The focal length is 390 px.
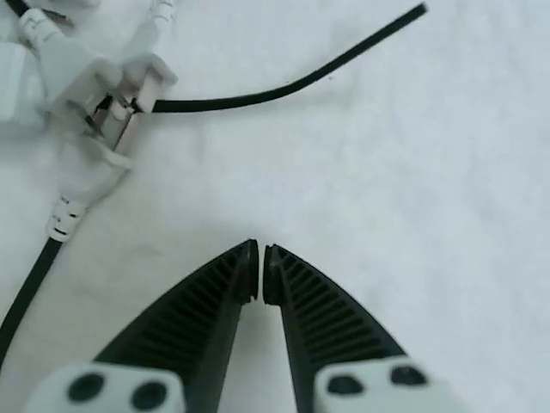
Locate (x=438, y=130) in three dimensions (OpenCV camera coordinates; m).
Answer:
(0.057, -0.024, 0.133)

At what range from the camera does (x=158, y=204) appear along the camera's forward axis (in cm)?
14.2

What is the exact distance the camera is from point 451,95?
0.133 metres

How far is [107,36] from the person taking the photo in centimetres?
15.0

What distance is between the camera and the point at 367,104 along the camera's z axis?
13.6cm

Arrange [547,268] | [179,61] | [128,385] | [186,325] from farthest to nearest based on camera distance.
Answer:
[179,61], [547,268], [186,325], [128,385]

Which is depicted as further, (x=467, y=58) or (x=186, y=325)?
(x=467, y=58)

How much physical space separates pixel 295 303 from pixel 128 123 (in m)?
0.088

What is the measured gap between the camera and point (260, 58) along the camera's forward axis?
14.3 cm

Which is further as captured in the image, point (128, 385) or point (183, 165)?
point (183, 165)

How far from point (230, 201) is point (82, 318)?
6.9cm

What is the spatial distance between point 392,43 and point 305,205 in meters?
0.064

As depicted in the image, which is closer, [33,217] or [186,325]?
[186,325]

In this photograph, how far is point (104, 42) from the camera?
0.150m

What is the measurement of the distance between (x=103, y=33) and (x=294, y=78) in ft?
0.250

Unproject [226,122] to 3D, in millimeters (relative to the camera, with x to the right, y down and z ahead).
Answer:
(-16, -28, 142)

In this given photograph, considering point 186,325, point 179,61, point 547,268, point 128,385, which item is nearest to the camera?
point 128,385

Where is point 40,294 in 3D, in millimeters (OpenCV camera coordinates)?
(-85, 35, 144)

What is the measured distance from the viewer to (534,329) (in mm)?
123

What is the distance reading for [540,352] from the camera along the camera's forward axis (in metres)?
0.123

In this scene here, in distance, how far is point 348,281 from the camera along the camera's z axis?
132mm

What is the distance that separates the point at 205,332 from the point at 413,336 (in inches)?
2.89

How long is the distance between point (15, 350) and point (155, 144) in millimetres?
92
